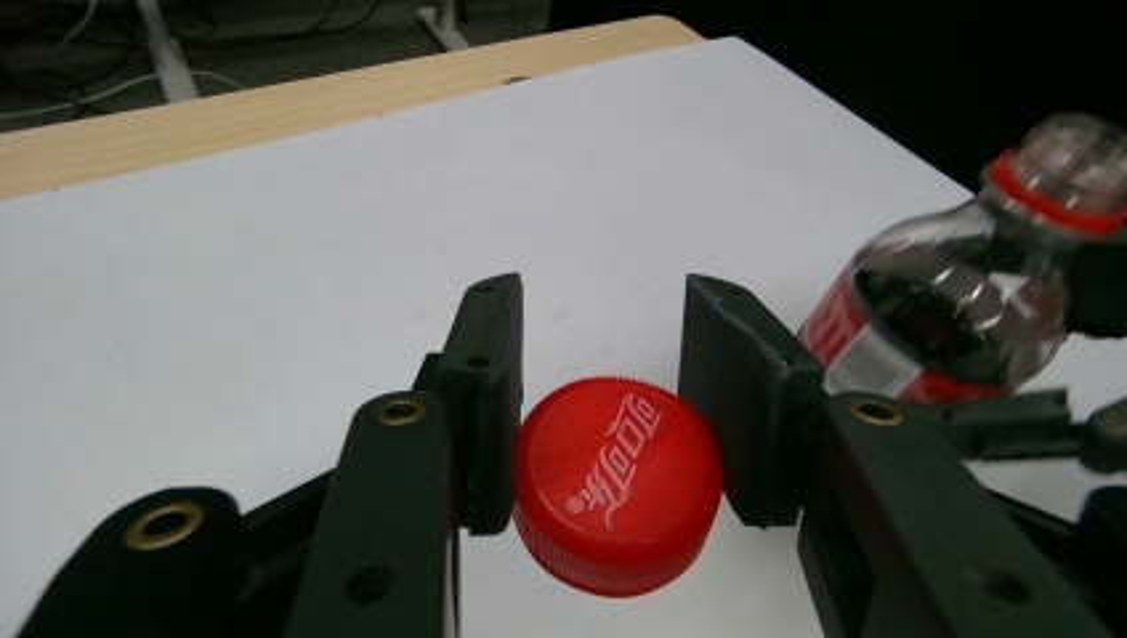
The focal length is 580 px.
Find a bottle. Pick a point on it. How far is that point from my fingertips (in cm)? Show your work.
Where the fingertips would meet: at (615, 329), depth ~ 11.2 cm
Bottle: at (958, 301), depth ~ 16.8 cm
Ahead = object depth - fingertip depth = 16.8 - 11.2 = 5.6 cm
Right of the fingertips ~ 10.6 cm
Down from the fingertips ~ -0.7 cm
Total distance = sqrt(ahead**2 + right**2 + down**2) = sqrt(5.6**2 + 10.6**2 + (-0.7)**2) = 12.0 cm
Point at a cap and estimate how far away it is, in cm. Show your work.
Pixel: (617, 482)
Opposite edges: (617, 378), (617, 596)
Size in the image = 596 - 378 = 218 px
Actual size ~ 3.2 cm
Distance = focal length * actual size / size in the image = 580 * 3.2 / 218 = 8.5 cm
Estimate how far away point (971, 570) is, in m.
0.051
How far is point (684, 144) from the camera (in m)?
0.451
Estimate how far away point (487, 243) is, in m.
0.352
